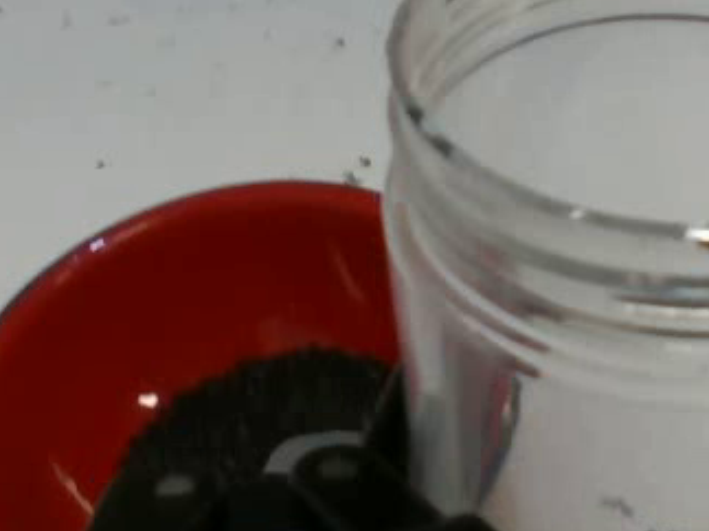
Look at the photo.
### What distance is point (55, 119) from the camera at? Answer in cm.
55.7

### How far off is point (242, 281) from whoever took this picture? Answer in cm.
41.9

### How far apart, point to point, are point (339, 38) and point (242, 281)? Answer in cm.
18.1

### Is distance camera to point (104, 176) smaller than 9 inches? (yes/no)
No

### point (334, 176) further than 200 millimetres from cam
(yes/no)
Yes

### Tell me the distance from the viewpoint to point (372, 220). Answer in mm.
394

